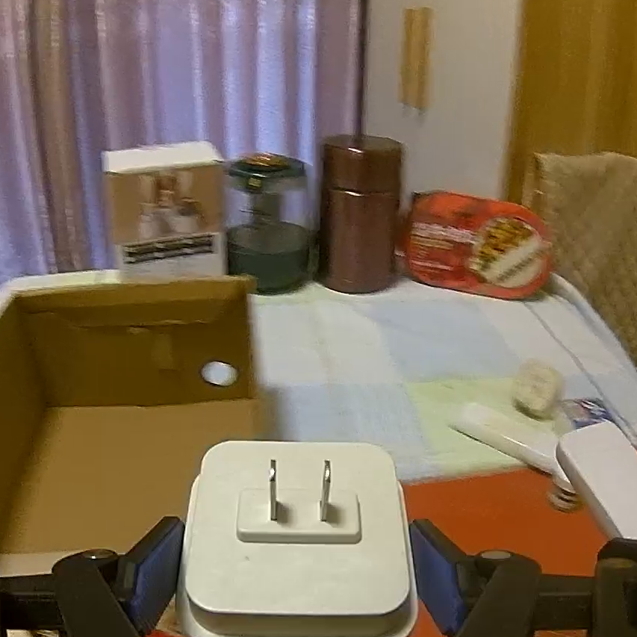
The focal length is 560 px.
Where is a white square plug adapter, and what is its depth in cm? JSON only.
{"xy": [298, 553], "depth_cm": 12.0}
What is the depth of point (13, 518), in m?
0.390
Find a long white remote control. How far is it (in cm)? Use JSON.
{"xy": [601, 462], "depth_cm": 19.8}
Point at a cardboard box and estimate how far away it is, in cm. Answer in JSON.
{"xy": [70, 426], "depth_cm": 48.2}
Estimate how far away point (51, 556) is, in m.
0.357
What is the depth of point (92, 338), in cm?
46.3
